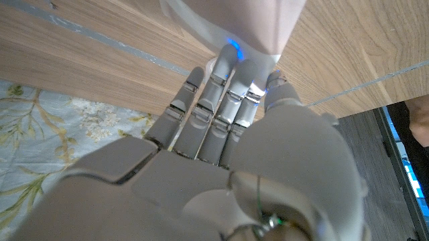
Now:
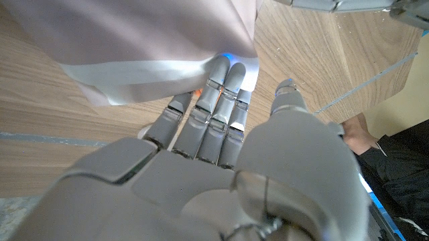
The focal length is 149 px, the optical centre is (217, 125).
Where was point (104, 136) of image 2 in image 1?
[180, 61]
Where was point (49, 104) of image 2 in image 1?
[155, 19]
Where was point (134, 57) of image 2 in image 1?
out of view
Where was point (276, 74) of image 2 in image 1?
[363, 13]
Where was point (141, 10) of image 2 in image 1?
out of view
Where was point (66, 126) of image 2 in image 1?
[159, 45]
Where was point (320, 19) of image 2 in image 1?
out of view
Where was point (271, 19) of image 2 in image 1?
out of view
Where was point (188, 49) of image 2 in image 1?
out of view
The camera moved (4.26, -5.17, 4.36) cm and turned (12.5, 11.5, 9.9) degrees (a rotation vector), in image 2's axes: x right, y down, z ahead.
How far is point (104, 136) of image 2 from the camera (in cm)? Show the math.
Same point in image 1: (180, 61)
Lens distortion: small, but non-square pixels can throw off triangulation
Depth: about 25.1 cm
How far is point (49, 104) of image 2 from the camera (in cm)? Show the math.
Same point in image 1: (155, 19)
Lens distortion: small, but non-square pixels can throw off triangulation
Depth: about 17.7 cm
